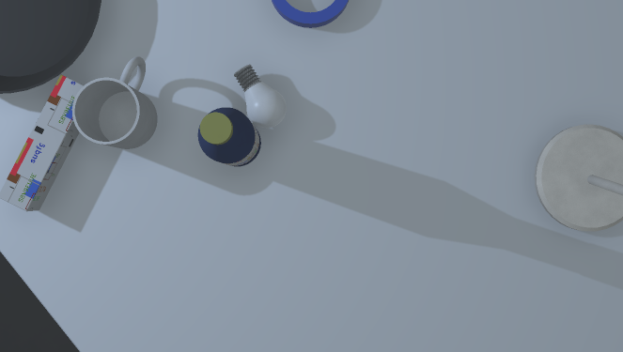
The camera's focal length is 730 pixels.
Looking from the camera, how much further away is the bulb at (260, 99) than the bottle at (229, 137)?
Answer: About 17.6 centimeters
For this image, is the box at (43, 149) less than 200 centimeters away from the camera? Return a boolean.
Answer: True
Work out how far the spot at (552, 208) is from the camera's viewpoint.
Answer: About 91.1 centimeters
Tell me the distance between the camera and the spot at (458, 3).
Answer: About 93.2 centimeters
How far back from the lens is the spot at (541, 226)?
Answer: About 92.8 centimeters
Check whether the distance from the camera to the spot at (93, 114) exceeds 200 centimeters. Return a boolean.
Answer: False
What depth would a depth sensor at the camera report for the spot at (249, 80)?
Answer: About 89.1 centimeters
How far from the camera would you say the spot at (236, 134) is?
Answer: About 74.1 centimeters
